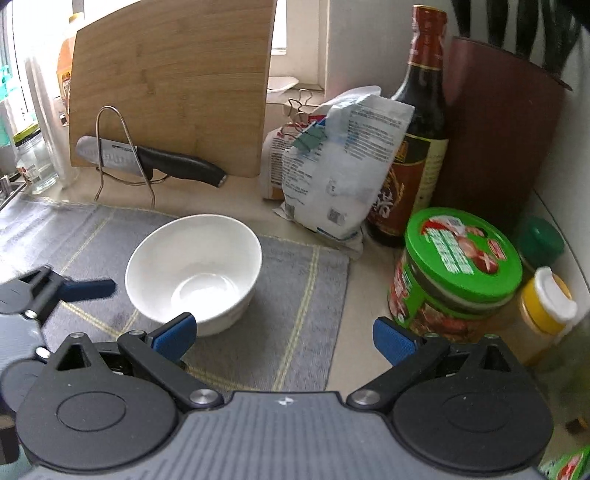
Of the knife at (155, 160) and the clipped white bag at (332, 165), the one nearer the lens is the clipped white bag.
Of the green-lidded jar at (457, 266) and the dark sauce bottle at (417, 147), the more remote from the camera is the dark sauce bottle.
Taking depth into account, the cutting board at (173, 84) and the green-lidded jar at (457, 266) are 13.3 inches apart.
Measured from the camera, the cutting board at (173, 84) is 10.2 inches away.
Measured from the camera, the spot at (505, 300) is 5.6 inches away.
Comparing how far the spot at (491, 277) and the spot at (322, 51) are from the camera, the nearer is the spot at (491, 277).
